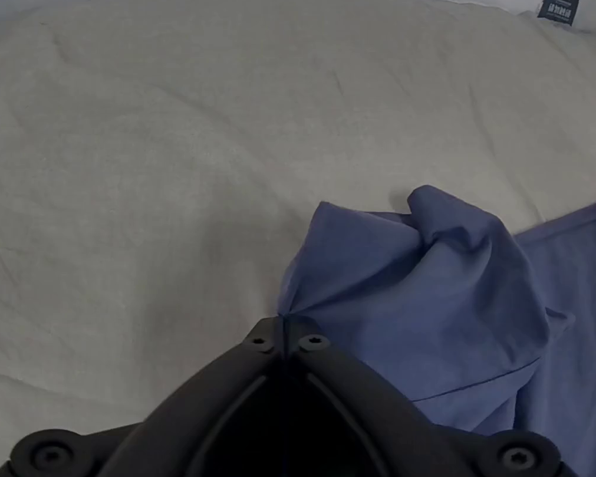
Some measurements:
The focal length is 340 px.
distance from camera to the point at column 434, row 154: 29 centimetres
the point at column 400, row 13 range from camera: 52 centimetres
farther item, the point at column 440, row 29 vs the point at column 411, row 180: the point at column 440, row 29
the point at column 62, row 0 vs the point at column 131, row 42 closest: the point at column 131, row 42
